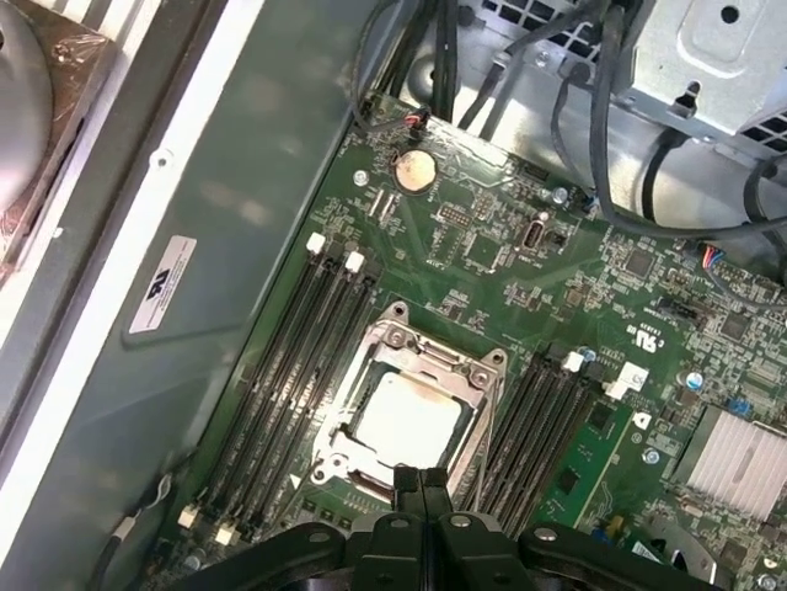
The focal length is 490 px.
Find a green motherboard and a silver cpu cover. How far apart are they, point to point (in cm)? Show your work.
Green motherboard: at (498, 257), depth ≈ 24.7 cm
Silver cpu cover: at (411, 405), depth ≈ 24.0 cm
Difference in the image plane ≈ 8.5 cm
Depth difference = 24.7 - 24.0 = 0.7 cm
Straight-line distance = √(difference in the image plane² + depth difference²) = √(8.5² + 0.7²) = 8.5 cm
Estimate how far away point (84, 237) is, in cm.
9.9
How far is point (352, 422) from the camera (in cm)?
24.6
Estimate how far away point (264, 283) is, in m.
0.24
